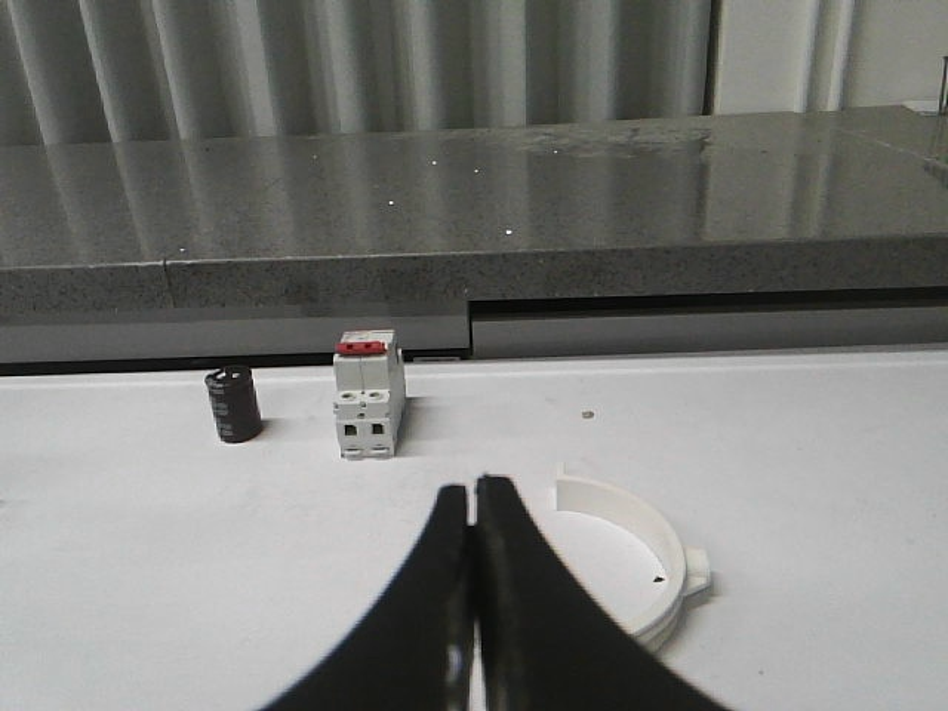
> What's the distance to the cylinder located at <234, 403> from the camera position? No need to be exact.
49 cm or so.
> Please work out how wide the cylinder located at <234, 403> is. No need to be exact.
3 cm wide.
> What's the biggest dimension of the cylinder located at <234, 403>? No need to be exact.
around 5 cm
